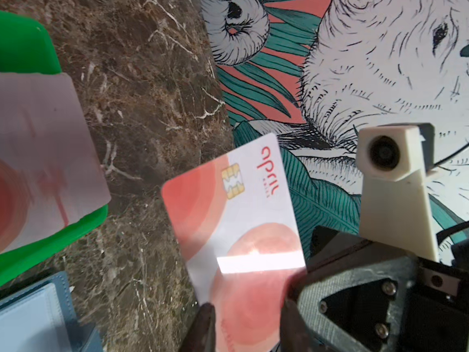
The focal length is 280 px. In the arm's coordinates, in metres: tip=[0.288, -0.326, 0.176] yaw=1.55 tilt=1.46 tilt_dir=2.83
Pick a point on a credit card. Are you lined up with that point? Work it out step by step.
Credit card: at (234, 227)
Going straight down, the gripper lands at: (231, 317)
Error right in the image: about -0.018 m
Error up in the image: about 0.022 m
Image right, in the arm's axes = (cos(yaw), sin(yaw)) = (cos(1.55), sin(1.55)) = (0.021, 1.000)
Image up, in the arm's axes = (-sin(yaw), cos(yaw)) = (-1.000, 0.021)
Move = error right * image right + error up * image up = -0.018 * (0.021, 1.000) + 0.022 * (-1.000, 0.021) = (-0.022, -0.018) m
Target = tip + move = (0.288, -0.326) + (-0.022, -0.018) = (0.266, -0.344) m
Distance to move = sqrt((-0.022)^2 + (-0.018)^2) = 0.028 m
Lined up (within 0.02 m)? 0.028 >= 0.02, so no
